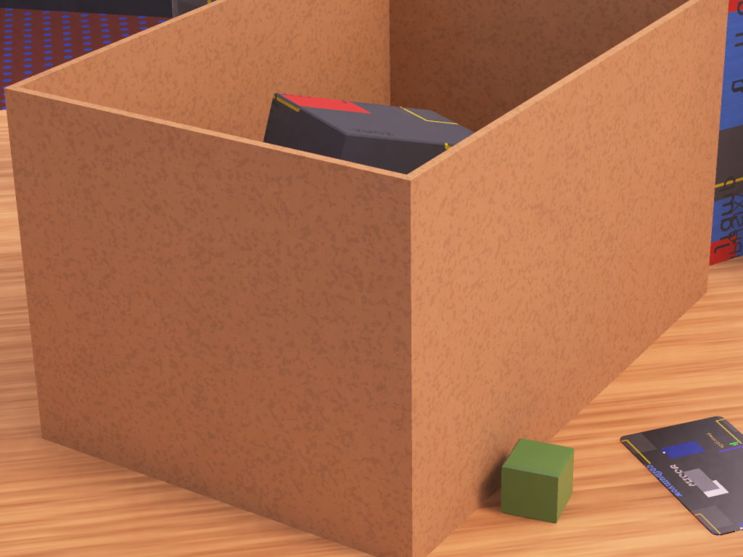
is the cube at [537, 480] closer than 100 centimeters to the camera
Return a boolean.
True
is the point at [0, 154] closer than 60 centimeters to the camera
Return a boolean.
False
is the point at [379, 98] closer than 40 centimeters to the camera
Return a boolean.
False
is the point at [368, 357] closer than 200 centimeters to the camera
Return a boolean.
True
